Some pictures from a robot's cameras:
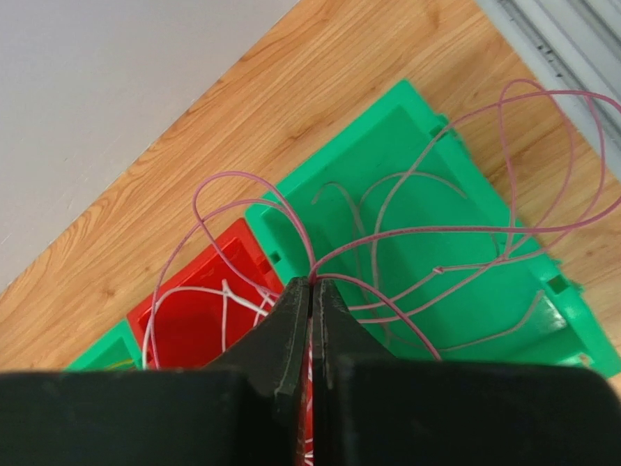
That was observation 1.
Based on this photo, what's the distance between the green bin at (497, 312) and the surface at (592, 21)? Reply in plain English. 207 millimetres
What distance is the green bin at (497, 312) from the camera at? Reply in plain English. It's roughly 278 millimetres from the lens.
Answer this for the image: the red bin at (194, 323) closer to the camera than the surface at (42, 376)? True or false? false
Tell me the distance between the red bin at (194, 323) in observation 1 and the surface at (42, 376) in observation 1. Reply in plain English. About 318 millimetres.
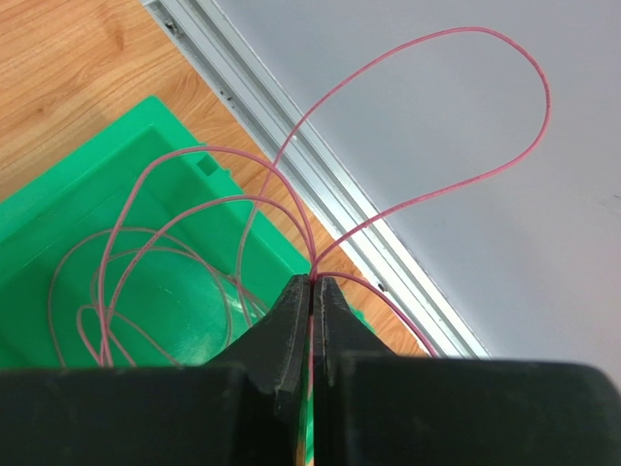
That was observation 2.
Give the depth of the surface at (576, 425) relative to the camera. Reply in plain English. 31 millimetres.
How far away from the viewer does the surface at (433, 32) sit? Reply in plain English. Close to 227 millimetres.
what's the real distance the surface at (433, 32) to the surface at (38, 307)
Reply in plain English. ~238 millimetres
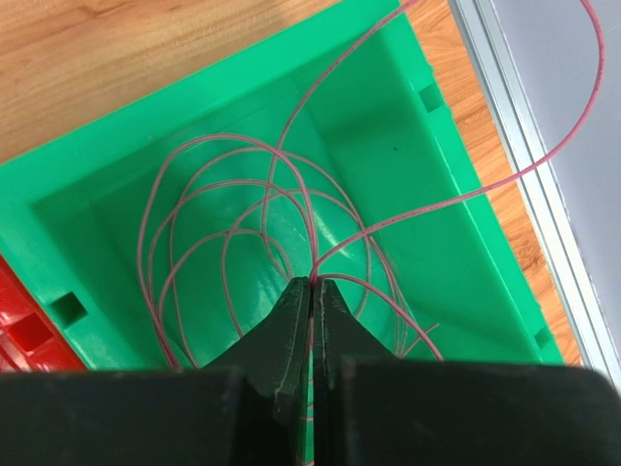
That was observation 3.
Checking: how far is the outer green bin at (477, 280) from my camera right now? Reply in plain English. 152 millimetres, roughly.
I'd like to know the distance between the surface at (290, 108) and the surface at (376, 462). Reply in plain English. Approximately 176 millimetres.
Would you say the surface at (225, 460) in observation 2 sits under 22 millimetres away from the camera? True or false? false
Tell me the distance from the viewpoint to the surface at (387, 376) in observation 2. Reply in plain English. Close to 34 millimetres.
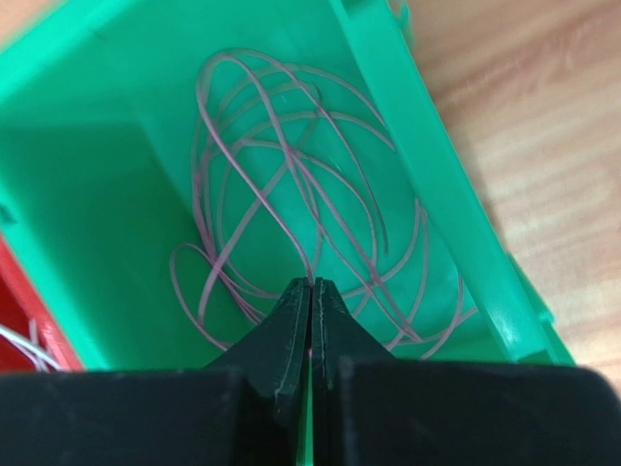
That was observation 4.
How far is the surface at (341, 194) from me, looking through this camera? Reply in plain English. Around 180 millimetres.
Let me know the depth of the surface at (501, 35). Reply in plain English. Roughly 153 millimetres.
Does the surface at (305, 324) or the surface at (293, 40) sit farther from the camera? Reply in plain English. the surface at (293, 40)
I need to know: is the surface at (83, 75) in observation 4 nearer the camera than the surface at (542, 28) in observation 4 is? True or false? true
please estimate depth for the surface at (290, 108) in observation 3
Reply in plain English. Estimated at 192 millimetres.
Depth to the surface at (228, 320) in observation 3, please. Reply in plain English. The depth is 194 millimetres.
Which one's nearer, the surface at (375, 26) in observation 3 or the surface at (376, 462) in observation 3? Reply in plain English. Going with the surface at (376, 462) in observation 3.
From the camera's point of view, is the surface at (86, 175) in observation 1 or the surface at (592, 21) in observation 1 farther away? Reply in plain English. I think the surface at (86, 175) in observation 1.
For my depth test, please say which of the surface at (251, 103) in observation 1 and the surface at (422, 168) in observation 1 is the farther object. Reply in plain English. The surface at (251, 103) in observation 1, I'd say.
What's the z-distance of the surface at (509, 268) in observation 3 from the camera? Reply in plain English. It's roughly 143 millimetres from the lens.
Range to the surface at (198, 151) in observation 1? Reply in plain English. The surface at (198, 151) in observation 1 sits about 391 millimetres away.
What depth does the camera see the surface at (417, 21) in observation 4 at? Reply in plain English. Close to 158 millimetres.
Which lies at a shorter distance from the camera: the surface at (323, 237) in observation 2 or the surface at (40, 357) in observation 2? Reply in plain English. It looks like the surface at (40, 357) in observation 2 is nearer.
